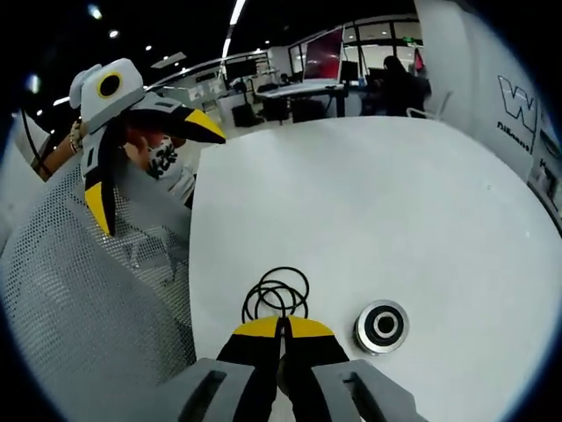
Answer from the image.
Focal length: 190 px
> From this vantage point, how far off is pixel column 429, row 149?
34 cm
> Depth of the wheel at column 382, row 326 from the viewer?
10 cm
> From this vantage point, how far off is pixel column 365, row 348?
10 cm
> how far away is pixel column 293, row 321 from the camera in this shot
10 cm
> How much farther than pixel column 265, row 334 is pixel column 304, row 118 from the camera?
201 cm
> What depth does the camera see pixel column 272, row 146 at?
39 cm
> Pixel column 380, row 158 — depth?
31 cm
